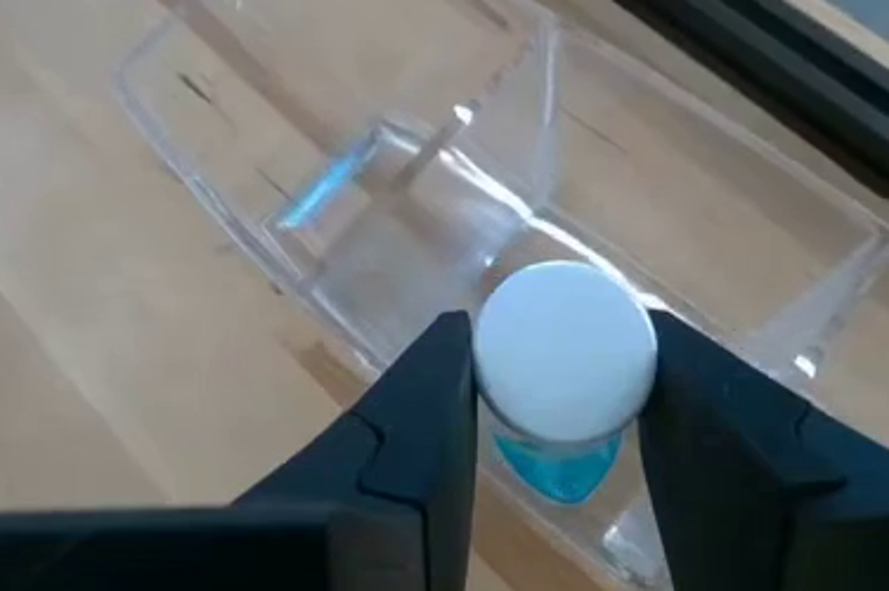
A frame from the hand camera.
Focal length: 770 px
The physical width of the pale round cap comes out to 2 centimetres.
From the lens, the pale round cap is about 9 centimetres away.
